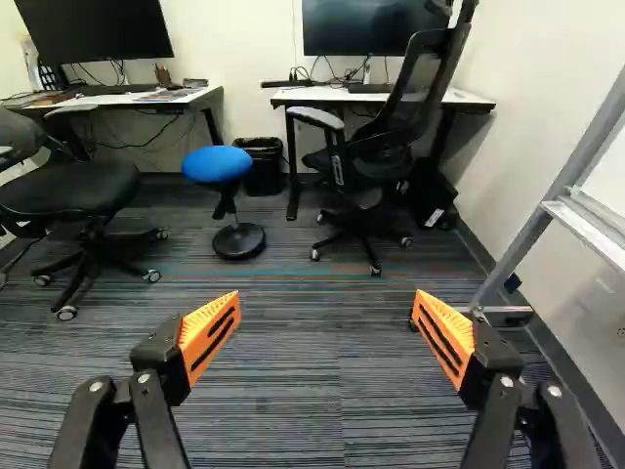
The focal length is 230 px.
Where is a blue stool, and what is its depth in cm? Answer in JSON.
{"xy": [216, 166], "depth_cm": 103.3}
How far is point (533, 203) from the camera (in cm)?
105.3
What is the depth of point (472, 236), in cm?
146.9
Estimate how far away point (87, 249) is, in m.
1.231
